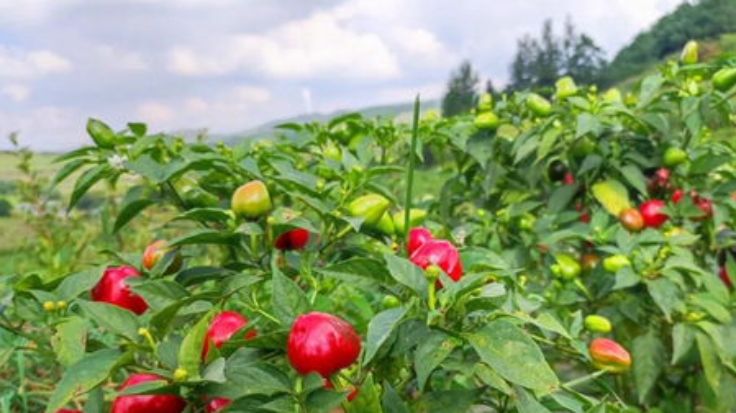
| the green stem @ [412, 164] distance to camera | 438 mm |
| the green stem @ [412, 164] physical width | 5 mm |
